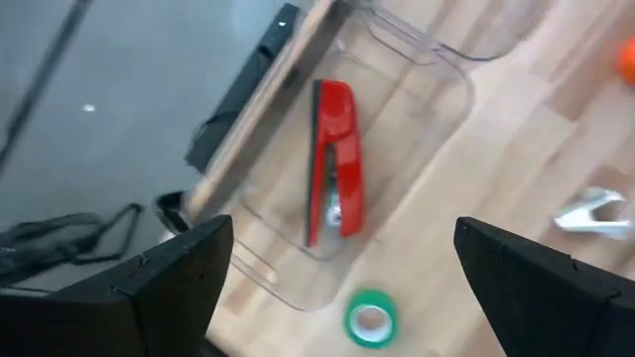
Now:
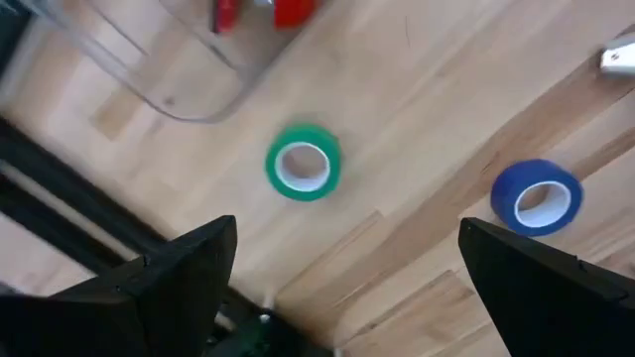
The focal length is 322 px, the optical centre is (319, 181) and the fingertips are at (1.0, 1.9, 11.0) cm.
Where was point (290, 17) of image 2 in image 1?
[350, 231]
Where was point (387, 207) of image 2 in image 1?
[440, 348]
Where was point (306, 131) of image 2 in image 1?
[369, 296]
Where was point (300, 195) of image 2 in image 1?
[370, 344]
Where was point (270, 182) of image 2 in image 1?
[347, 335]
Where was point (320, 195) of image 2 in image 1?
[385, 344]
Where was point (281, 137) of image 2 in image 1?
[353, 301]
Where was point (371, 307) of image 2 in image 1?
out of view
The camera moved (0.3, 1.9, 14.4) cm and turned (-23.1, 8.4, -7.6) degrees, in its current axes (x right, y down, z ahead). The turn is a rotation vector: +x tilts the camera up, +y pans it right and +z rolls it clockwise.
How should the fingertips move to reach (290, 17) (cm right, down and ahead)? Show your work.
Match in image 1: (350, 231)
Lens distortion: small
Without the rotation = (350, 231) rotated by (23.1, -8.4, 7.6) degrees = (304, 100)
Shift in y = 100 - 17 = 83 px
Pixels from centre = 100 - 181 = -81 px
Depth = (focal length * move down - pixels from centre * move ahead) / shift = (322 * 1.9 - (-81) * 14.4) / 83 = (611.8 - (-1166.4)) / 83 = 1778.2 / 83 = 21.4 cm
Right of the camera = (x - centre x) * depth / focal length = (290 - 319) * 21.4 / 322 = -1.9 cm
Down from the camera = (y - centre y) * depth / focal length = (17 - 181) * 21.4 / 322 = -10.9 cm
Offset = (right, down, depth) - fingertips = (-1.9, -10.9, 21.4) - (1.0, 1.9, 11.0) = (-2.9, -12.8, 10.4) cm
If I closed now, would that point be between the fingertips? no
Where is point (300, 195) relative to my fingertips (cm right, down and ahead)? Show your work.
Match in image 1: (370, 344)
Lens distortion: small
Without the rotation = (370, 344) rotated by (23.1, -8.4, 7.6) degrees = (308, 203)
Shift in x = 308 - 300 = 8 px, too small to triangulate
Depth by eye: about 26.2 cm
Right of the camera = (x - centre x) * depth / focal length = (300 - 319) * 26.2 / 322 = -1.5 cm
Down from the camera = (y - centre y) * depth / focal length = (195 - 181) * 26.2 / 322 = 1.1 cm
Offset = (right, down, depth) - fingertips = (-1.5, 1.1, 26.2) - (1.0, 1.9, 11.0) = (-2.5, -0.8, 15.2) cm
If I closed now, would that point be between the fingertips? no
